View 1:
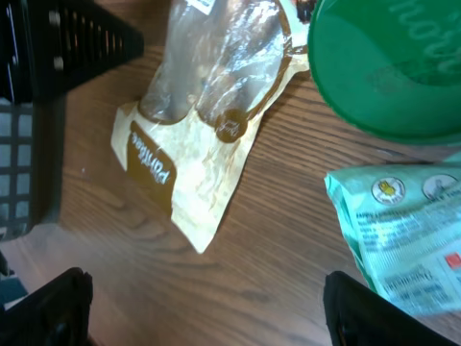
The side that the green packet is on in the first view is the right.
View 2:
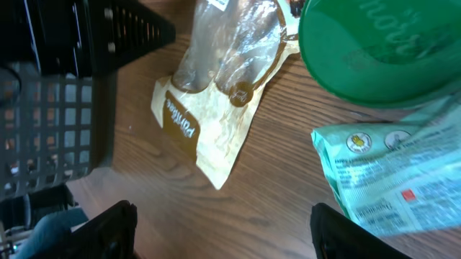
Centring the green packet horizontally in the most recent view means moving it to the left.
